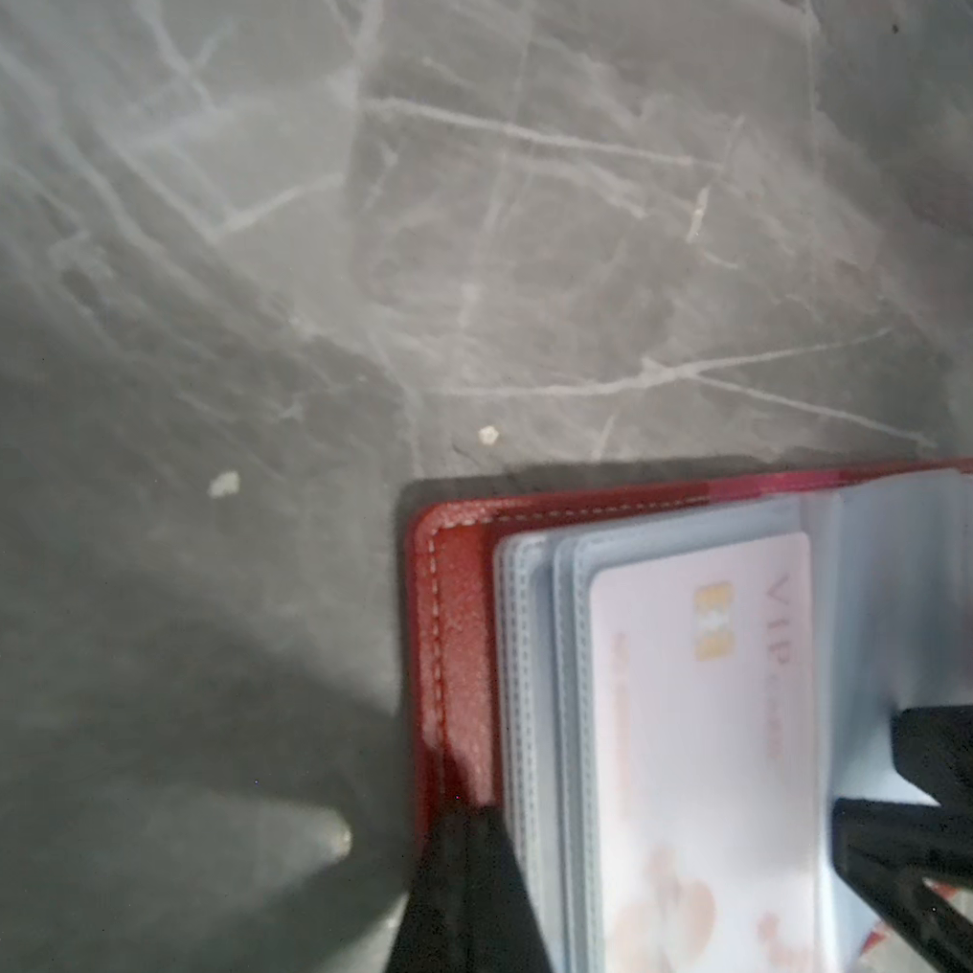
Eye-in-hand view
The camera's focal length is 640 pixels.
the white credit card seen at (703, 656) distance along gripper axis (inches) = 1
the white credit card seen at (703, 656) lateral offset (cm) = 4 right
